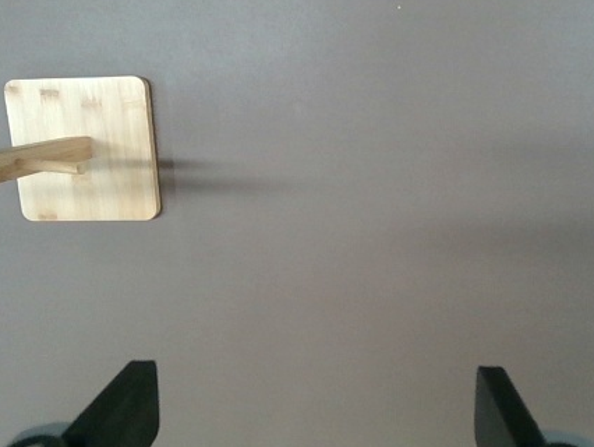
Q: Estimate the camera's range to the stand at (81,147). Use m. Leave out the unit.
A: 0.597
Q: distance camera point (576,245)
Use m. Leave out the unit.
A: 0.577
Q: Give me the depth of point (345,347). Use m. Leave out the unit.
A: 0.647
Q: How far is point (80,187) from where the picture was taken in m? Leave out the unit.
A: 0.632
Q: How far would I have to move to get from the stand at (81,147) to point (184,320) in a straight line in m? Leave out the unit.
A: 0.230
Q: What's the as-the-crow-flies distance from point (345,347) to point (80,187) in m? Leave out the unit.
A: 0.354
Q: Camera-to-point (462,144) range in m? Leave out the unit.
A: 0.567
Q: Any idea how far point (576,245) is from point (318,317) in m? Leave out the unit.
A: 0.305
